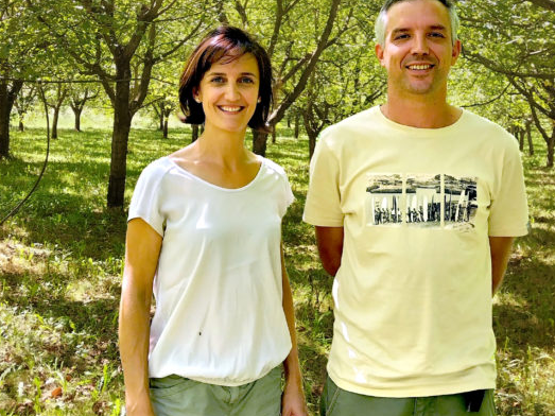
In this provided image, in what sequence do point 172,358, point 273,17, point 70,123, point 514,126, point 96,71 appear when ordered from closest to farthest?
point 172,358 → point 96,71 → point 273,17 → point 514,126 → point 70,123

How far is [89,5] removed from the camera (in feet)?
26.5

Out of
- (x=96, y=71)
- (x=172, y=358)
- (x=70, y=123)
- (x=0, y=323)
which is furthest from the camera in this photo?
(x=70, y=123)

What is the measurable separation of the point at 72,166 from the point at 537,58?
1563 cm

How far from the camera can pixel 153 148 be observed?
28.2 meters

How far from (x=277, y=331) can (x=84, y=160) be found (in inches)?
771

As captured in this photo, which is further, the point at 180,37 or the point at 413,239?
the point at 180,37

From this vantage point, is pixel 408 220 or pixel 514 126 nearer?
pixel 408 220

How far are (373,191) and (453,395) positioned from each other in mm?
796

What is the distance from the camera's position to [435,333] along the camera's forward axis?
1.90 m

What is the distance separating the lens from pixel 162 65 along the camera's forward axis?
14.2 metres

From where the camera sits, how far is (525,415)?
13.9ft

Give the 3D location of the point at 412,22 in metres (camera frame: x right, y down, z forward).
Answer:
(0.52, -0.71, 1.97)

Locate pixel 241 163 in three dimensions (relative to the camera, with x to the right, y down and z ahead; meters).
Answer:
(-0.14, -0.18, 2.12)

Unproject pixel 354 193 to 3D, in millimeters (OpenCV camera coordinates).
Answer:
(304, -57, 2048)

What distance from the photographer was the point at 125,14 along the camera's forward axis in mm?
8519

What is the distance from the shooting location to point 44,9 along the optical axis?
24.5 feet

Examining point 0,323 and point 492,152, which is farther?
point 0,323

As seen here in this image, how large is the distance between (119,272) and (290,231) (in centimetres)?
376

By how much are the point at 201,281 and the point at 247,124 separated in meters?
0.71

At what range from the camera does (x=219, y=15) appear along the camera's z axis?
865 cm

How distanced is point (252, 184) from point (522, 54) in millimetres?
5817

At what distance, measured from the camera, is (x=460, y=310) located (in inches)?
75.8
